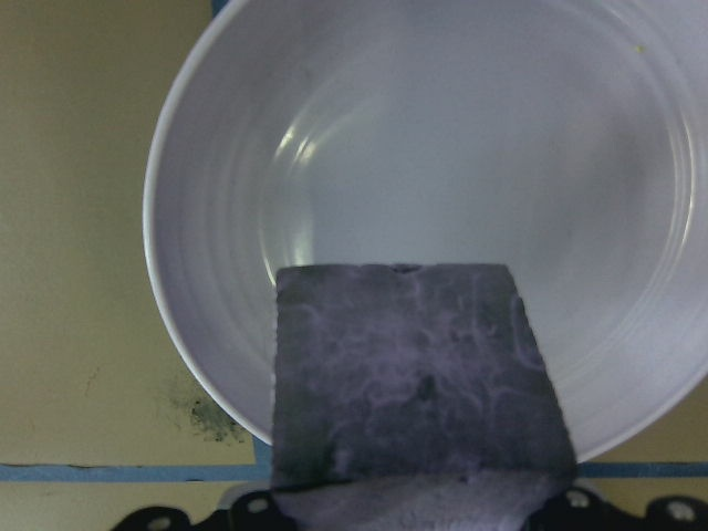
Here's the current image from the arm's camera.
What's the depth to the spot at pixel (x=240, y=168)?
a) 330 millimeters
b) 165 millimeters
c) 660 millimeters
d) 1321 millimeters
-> b
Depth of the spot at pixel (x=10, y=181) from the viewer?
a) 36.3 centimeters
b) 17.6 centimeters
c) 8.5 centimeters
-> b
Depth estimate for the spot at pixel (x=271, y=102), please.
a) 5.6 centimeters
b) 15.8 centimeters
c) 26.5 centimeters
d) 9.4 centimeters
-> b
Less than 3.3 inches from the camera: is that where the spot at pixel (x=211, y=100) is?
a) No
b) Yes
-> a
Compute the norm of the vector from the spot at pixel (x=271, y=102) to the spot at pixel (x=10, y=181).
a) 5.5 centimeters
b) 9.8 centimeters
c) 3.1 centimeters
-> b
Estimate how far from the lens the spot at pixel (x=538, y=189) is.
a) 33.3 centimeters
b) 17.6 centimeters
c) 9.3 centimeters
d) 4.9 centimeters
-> b
